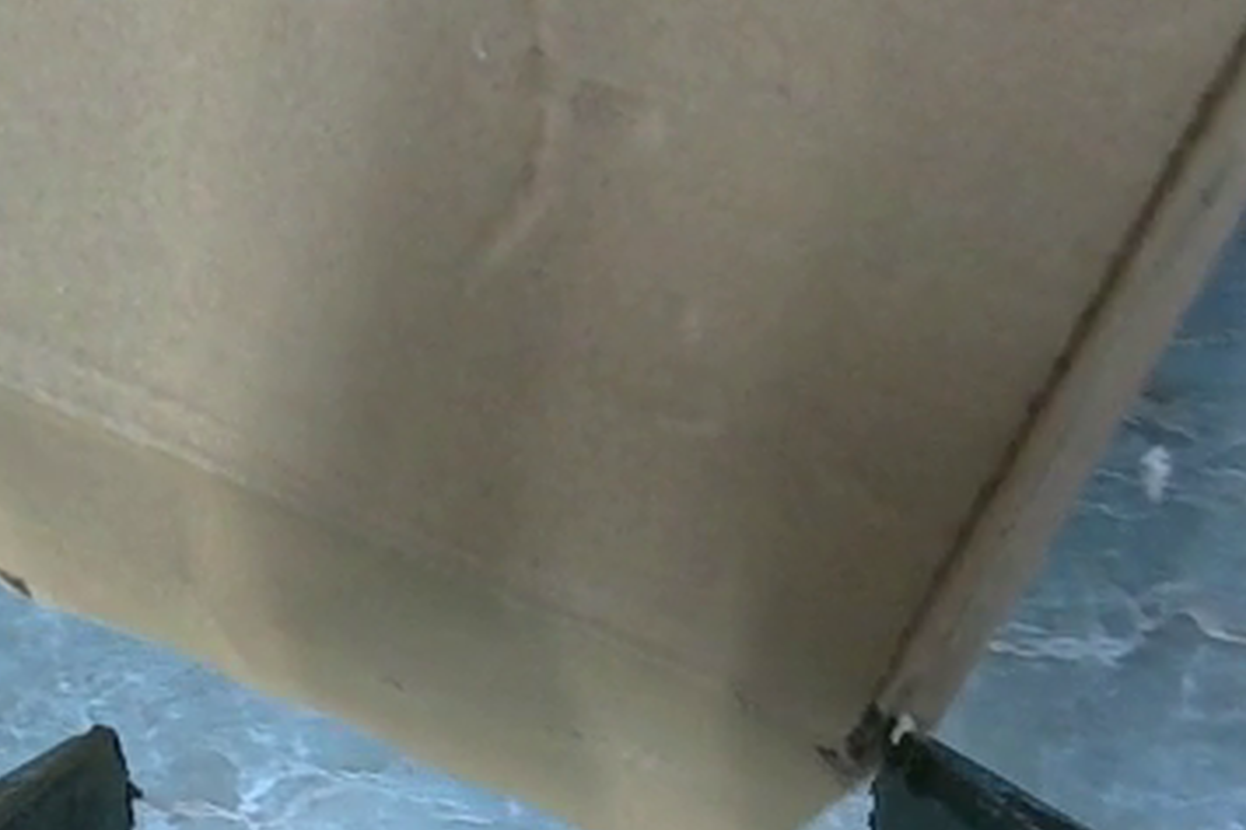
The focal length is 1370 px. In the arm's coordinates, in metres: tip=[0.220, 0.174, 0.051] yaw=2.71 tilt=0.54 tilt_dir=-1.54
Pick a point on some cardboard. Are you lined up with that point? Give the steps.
Cardboard: pixel (537, 264)
Where the gripper would land: (575, 619)
Error right in the picture ≈ 0.005 m, after correcting for the viewing angle (in raw pixels, the point is left of the landing spot)
Error up in the picture ≈ 0.055 m
Picture right, in the arm's axes = (cos(yaw), sin(yaw)) = (cos(2.71), sin(2.71)) = (-0.908, 0.418)
Picture up, in the arm's axes = (-sin(yaw), cos(yaw)) = (-0.418, -0.908)
Move = error right × picture right + error up × picture up = 0.005 × (-0.908, 0.418) + 0.055 × (-0.418, -0.908) = (-0.028, -0.048) m
Target = tip + move = (0.220, 0.174) + (-0.028, -0.048) = (0.192, 0.126) m
Length of the move = √((-0.028)² + (-0.048)²) = 0.056 m
Lined up (within 0.02 m)? 0.056 ≥ 0.02, so no
